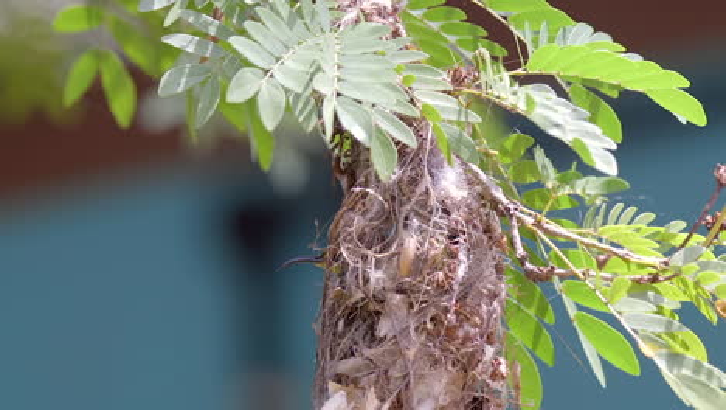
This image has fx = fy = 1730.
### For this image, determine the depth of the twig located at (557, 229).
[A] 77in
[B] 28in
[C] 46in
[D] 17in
[B] 28in

